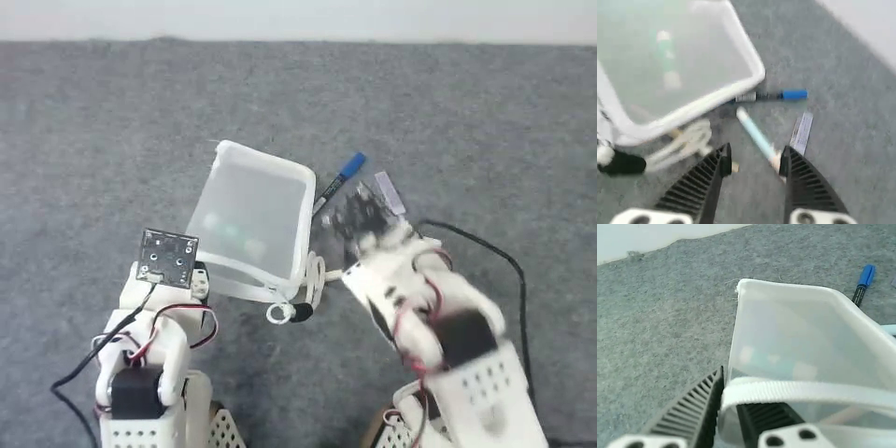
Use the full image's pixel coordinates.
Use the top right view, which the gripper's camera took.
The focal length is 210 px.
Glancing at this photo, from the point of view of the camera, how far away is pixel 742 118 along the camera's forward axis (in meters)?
0.273

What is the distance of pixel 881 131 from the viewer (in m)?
0.322

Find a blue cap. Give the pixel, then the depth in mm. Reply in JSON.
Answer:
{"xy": [795, 94], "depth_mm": 302}

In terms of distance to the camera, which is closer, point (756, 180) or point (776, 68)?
point (756, 180)

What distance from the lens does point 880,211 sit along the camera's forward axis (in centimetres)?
27.9

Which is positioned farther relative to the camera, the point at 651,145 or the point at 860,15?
the point at 860,15

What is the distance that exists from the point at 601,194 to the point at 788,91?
9.81 inches

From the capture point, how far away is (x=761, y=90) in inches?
11.63

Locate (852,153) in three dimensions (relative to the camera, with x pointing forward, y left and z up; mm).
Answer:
(297, -149, -58)

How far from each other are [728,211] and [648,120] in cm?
13.6

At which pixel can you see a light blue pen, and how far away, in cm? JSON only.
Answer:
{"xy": [755, 134], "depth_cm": 26.8}

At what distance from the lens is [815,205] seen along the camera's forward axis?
8.1 centimetres

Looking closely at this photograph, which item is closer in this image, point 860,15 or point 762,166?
point 762,166

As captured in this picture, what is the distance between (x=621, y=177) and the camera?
0.224 m

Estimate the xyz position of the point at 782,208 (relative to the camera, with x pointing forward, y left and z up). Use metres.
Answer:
(0.250, -0.043, -0.113)

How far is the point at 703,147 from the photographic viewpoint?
25.1 centimetres

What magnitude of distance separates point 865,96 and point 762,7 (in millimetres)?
222

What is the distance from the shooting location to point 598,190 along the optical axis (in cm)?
21.6

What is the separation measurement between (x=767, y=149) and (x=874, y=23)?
0.302 m

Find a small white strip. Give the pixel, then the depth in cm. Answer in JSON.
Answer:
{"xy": [801, 132], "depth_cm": 28.8}
